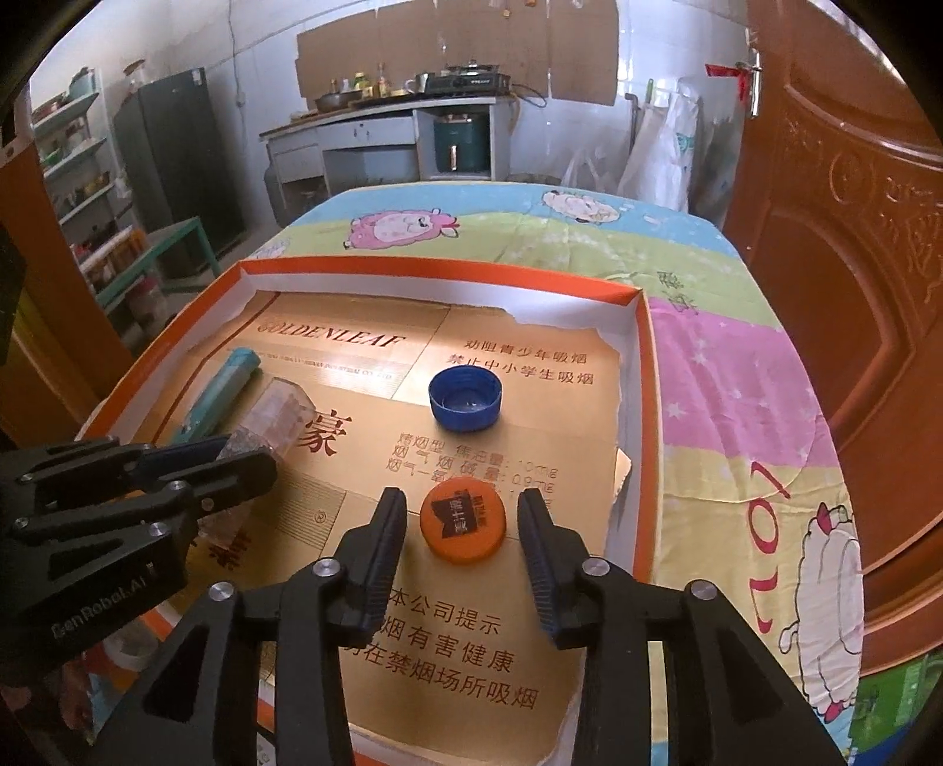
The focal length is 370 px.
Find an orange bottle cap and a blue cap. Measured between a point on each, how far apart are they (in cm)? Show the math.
Orange bottle cap: at (463, 522), depth ≈ 11.8 cm
Blue cap: at (466, 392), depth ≈ 15.8 cm
Offset across the image ≈ 4.5 cm
Depth offset = 15.8 − 11.8 = 4.0 cm
Straight-line distance = √(offset across the image² + depth offset²) = √(4.5² + 4.0²) = 6.0 cm
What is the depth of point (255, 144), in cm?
174.4
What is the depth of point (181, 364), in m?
0.205
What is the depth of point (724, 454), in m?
0.145
